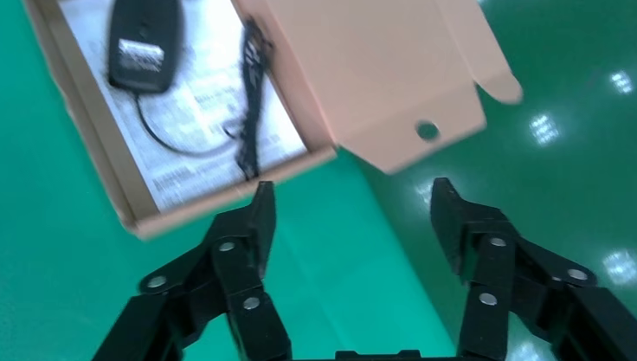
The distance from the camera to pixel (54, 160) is 12.3 in.
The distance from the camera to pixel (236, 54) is 14.7 in.
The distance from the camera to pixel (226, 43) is 14.7 in.
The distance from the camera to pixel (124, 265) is 12.3 in.
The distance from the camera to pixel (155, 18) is 13.0 in.
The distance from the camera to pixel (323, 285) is 14.5 in.
